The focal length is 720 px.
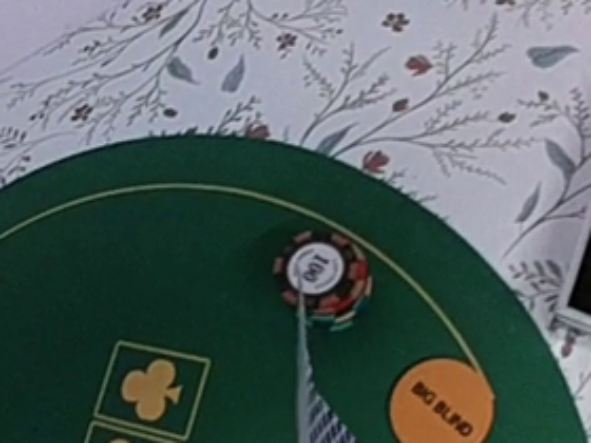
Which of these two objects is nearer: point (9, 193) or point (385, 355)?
point (385, 355)

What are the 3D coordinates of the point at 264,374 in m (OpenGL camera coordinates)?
(-0.015, -0.075, -0.349)

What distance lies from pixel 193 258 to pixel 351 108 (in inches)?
5.00

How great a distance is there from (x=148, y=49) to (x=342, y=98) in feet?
0.48

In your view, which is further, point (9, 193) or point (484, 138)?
point (9, 193)

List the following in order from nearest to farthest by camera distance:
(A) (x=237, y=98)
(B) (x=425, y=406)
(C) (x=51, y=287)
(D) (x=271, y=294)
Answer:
(B) (x=425, y=406), (D) (x=271, y=294), (C) (x=51, y=287), (A) (x=237, y=98)

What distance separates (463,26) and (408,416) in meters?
0.25

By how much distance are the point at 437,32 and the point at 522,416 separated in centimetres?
24.1

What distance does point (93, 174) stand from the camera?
435 mm

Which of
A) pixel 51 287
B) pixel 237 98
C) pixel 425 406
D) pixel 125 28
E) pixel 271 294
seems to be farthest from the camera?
pixel 125 28

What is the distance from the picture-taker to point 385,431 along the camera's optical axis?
32.3 cm

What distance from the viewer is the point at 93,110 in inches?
18.21

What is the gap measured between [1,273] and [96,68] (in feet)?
0.52

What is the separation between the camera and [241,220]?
0.40 meters

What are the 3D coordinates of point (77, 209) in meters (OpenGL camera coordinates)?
(-0.132, 0.009, -0.424)

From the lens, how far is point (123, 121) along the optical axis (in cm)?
45.2

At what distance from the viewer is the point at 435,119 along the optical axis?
1.326 feet

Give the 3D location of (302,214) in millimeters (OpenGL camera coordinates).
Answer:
(4, 4, -389)

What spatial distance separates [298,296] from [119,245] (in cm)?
13.0

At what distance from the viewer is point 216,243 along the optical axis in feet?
1.28

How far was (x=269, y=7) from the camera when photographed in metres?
0.47

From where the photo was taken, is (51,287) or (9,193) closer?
(51,287)

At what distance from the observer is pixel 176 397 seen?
35.3 cm
